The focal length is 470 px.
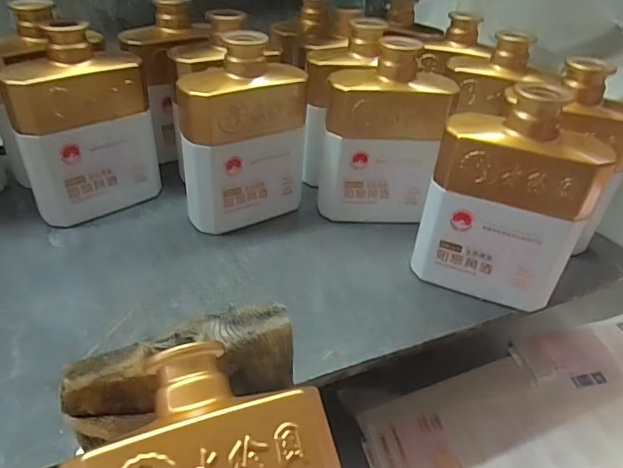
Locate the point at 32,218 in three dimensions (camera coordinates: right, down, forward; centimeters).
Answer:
(-26.1, -1.5, 44.2)

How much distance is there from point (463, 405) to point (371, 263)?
0.167 meters

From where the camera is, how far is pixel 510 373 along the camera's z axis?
19.01 inches

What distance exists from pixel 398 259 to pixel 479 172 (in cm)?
11.8

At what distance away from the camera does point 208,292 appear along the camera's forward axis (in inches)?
15.02

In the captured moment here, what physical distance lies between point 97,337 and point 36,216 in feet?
0.564

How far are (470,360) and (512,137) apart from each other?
0.850 feet

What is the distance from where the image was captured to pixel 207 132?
382 mm

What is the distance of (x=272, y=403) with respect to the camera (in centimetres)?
21.0

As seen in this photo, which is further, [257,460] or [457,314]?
[457,314]

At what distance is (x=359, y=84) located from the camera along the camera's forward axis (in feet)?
1.317

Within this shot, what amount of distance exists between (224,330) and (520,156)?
0.225 meters

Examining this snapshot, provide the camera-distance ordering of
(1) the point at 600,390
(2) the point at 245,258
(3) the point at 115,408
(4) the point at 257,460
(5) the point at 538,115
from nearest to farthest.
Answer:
1. (4) the point at 257,460
2. (3) the point at 115,408
3. (5) the point at 538,115
4. (2) the point at 245,258
5. (1) the point at 600,390

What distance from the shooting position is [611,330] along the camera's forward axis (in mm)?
543

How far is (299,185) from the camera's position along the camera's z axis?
47.6 centimetres

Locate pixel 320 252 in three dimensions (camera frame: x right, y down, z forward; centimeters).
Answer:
(0.8, 1.6, 43.2)

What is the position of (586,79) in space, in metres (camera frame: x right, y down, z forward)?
(0.220, -0.123, 0.377)

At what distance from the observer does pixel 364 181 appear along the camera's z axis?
446 millimetres

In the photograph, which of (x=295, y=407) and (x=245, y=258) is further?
(x=245, y=258)

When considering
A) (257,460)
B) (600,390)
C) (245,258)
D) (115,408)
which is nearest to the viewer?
(257,460)

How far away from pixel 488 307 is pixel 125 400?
28.6cm

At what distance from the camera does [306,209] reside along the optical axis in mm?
491

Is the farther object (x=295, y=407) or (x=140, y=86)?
(x=140, y=86)
